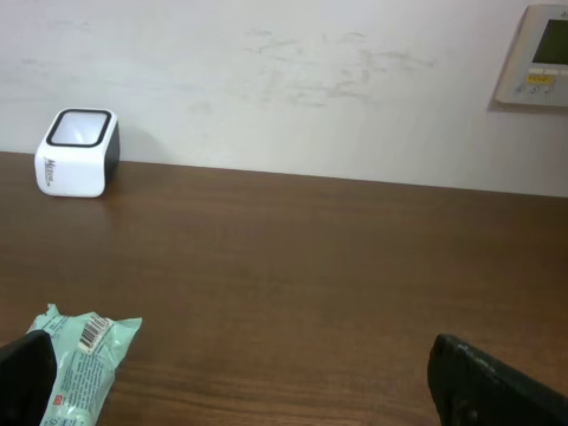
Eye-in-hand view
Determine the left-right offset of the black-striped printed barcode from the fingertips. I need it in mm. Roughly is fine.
Left: 101 mm
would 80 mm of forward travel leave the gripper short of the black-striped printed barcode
Yes
